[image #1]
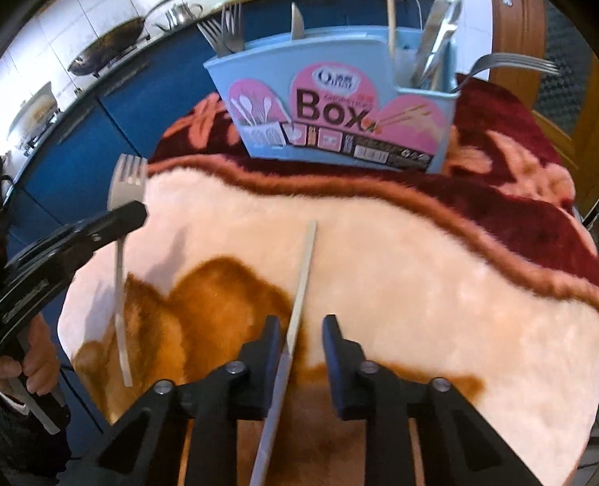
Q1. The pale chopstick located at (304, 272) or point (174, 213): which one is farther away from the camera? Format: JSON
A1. {"value": "point (174, 213)"}

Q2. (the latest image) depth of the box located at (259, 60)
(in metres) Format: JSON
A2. {"value_m": 0.131}

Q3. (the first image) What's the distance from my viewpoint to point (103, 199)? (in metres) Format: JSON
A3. {"value_m": 0.590}

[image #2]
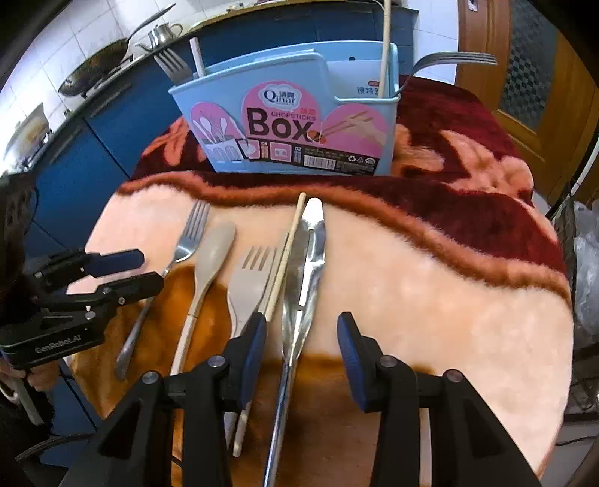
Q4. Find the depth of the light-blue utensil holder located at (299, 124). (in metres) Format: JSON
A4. {"value_m": 0.150}

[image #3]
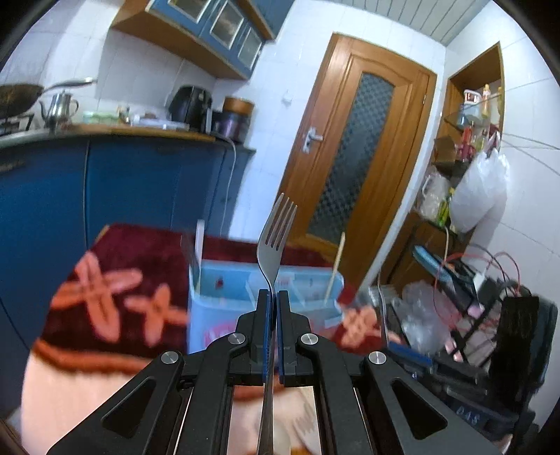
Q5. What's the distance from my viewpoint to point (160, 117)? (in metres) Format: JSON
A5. {"value_m": 0.973}

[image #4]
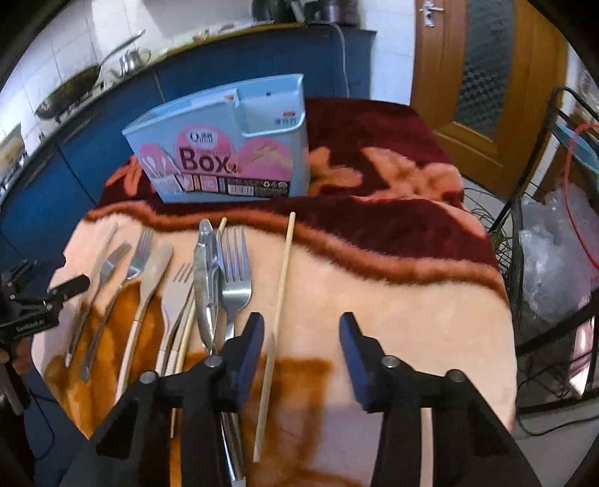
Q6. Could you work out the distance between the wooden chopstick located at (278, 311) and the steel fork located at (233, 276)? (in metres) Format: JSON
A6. {"value_m": 0.045}

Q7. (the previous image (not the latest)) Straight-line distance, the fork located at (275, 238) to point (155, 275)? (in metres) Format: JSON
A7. {"value_m": 0.270}

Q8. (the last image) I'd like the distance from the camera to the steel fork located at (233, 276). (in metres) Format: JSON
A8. {"value_m": 0.168}

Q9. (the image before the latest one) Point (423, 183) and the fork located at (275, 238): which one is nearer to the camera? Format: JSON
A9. {"value": "fork located at (275, 238)"}

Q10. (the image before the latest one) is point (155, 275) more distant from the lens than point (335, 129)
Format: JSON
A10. {"value": false}

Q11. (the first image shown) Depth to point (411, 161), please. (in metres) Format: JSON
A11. {"value_m": 0.167}

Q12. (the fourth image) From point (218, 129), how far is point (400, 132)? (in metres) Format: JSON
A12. {"value_m": 0.262}

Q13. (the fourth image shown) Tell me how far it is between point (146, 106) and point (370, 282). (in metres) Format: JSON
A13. {"value_m": 0.811}

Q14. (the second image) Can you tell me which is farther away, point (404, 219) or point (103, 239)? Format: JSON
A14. {"value": "point (103, 239)"}

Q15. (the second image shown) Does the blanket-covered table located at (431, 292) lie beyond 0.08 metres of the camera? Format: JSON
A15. {"value": true}

